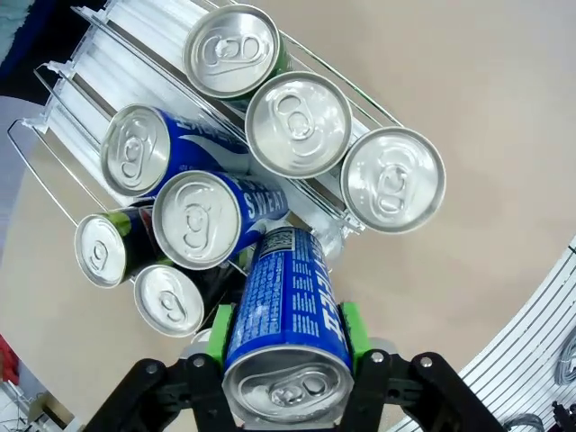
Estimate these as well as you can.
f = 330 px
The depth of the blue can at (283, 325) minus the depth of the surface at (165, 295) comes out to -3.5 in.
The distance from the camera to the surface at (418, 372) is 3.7 in.
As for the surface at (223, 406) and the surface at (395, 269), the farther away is the surface at (395, 269).
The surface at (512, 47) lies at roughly 9.5 in from the camera.
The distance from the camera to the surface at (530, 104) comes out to 9.9 in.
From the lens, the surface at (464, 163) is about 10.7 in away.
